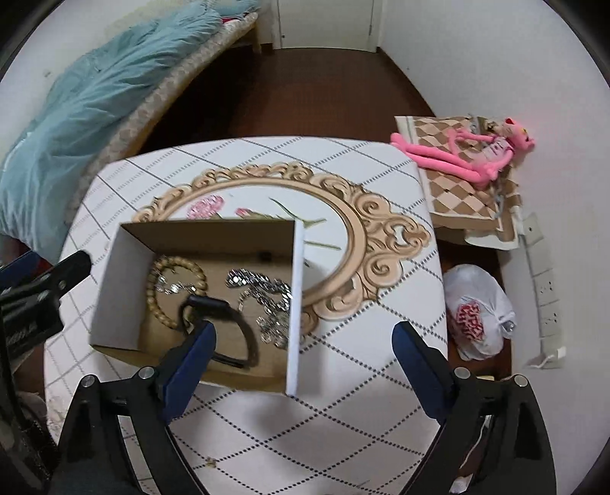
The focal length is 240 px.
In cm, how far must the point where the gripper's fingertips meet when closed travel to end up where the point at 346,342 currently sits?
8.8

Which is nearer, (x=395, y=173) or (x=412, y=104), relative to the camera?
(x=395, y=173)

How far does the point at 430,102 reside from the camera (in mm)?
916

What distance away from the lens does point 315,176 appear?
27.0cm

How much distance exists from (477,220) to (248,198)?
1.888ft

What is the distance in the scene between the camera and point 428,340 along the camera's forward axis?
7.66 inches

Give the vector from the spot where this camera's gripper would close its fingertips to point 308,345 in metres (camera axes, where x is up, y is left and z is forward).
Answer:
(-0.041, -0.004, 0.070)

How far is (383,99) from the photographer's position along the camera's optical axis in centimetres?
108.4

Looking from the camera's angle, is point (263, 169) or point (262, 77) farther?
point (262, 77)

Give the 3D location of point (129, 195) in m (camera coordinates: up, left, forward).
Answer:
(0.097, 0.265, 0.276)

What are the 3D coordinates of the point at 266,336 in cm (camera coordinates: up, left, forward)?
(-6.9, 3.3, 20.1)

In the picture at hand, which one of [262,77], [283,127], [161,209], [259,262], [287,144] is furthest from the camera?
[262,77]

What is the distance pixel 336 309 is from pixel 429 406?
0.15 meters

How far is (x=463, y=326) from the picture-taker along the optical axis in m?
0.47

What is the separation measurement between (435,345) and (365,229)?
0.464 feet

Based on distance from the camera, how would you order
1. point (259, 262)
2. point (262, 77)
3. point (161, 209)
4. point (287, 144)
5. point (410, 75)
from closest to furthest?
point (259, 262)
point (161, 209)
point (287, 144)
point (410, 75)
point (262, 77)

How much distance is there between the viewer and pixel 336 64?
4.266ft

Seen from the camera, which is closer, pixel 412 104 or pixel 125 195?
pixel 125 195

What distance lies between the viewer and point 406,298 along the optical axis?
0.696 ft

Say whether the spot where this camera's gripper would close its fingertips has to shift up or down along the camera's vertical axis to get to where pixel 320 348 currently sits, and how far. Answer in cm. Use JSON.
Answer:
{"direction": "down", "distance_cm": 4.3}

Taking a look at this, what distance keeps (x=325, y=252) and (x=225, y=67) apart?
6.554 feet

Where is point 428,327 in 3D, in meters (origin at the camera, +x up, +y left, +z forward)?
(-0.067, -0.122, 0.200)

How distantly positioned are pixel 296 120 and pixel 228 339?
1.08m

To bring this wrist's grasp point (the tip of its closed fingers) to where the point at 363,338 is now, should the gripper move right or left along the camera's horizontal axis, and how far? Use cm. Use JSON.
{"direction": "right", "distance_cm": 5.4}

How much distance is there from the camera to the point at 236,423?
6.72 inches

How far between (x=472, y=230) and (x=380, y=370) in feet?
1.73

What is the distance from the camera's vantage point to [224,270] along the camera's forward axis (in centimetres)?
22.5
